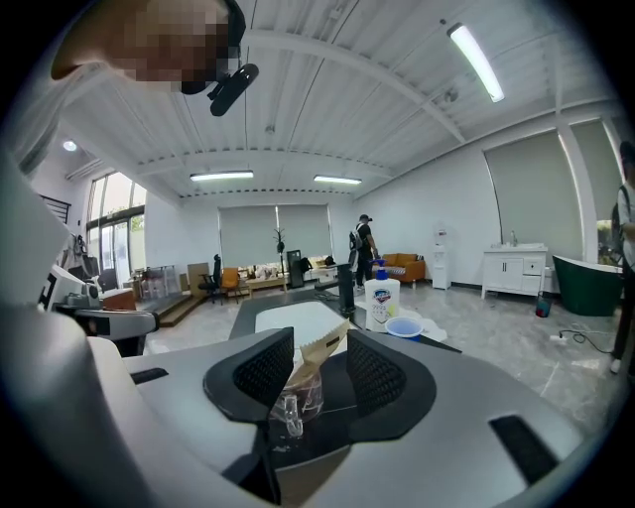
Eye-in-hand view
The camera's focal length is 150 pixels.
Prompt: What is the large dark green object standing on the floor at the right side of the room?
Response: It is a bathtub.

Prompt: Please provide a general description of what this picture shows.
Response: The picture shows a wide-angle view of a spacious, bright room with furniture and several people, with a black two-jawed gripper holding an item in the foreground.

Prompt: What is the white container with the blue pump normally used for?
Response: It is normally used for dispensing a liquid, such as hand soap.

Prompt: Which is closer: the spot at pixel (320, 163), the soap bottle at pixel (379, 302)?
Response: The soap bottle at pixel (379, 302).

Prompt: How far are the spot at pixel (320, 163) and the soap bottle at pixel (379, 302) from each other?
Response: 3.04 m.

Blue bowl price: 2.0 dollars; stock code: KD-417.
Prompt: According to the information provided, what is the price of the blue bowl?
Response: The price of the blue bowl is 2.0 dollars.

